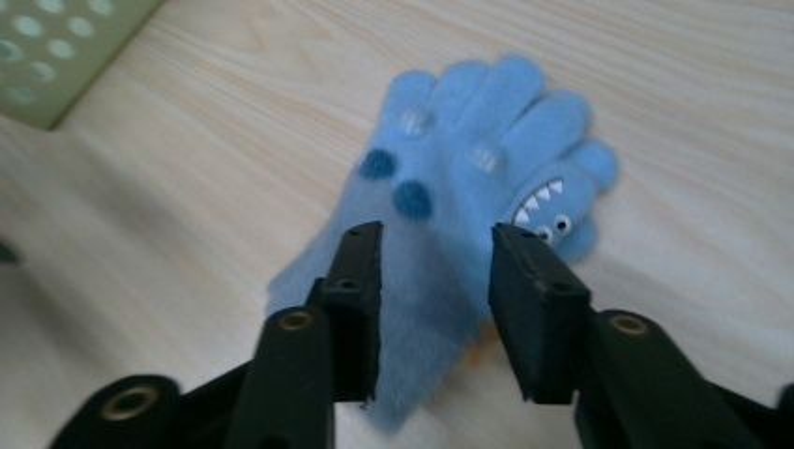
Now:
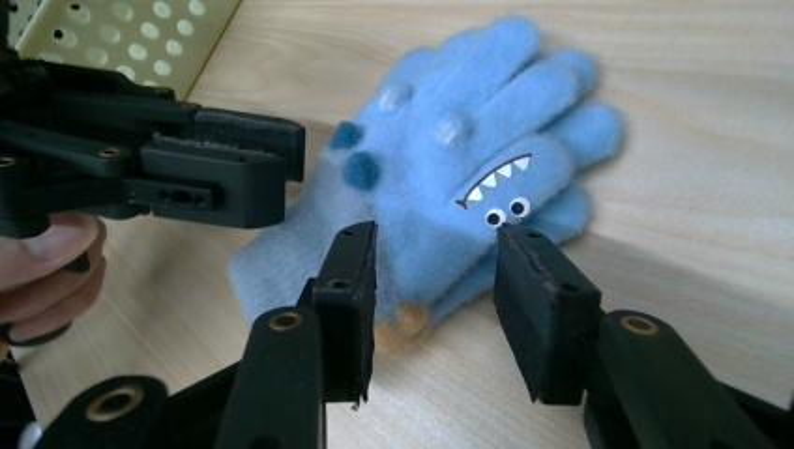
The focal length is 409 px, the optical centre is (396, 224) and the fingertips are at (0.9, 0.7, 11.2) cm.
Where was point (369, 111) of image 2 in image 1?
[396, 135]
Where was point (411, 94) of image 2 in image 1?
[433, 120]
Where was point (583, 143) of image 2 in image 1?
[594, 171]
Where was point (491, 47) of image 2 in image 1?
[506, 82]
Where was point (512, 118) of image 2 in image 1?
[536, 147]
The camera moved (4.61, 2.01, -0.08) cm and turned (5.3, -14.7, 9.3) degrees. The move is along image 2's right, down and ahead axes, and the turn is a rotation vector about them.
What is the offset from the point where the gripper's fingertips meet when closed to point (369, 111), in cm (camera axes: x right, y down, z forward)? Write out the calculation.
Match in image 1: (396, 135)
Lens distortion: small
Without the rotation = (396, 135) rotated by (-5.3, 14.7, -9.3) degrees = (490, 165)
Parallax in x = 490 - 369 = 121 px
Pixels from centre = 490 - 396 = 94 px
Depth = (focal length × move right - pixels from centre × move ahead) / parallax = (409 × 4.61 - 94 × (-0.08)) / 121 = (1885.49 - (-7.52)) / 121 = 1893.01 / 121 = 15.6 cm
Right of the camera = (x - centre x) × depth / focal length = (369 - 396) × 15.6 / 409 = -1.0 cm
Down from the camera = (y - centre y) × depth / focal length = (111 - 224) × 15.6 / 409 = -4.3 cm
From the fingertips = (right, down, depth) - fingertips = (-1.0, -4.3, 15.6) - (0.9, 0.7, 11.2) = (-1.9, -5.0, 4.4) cm
Between the fingers? no
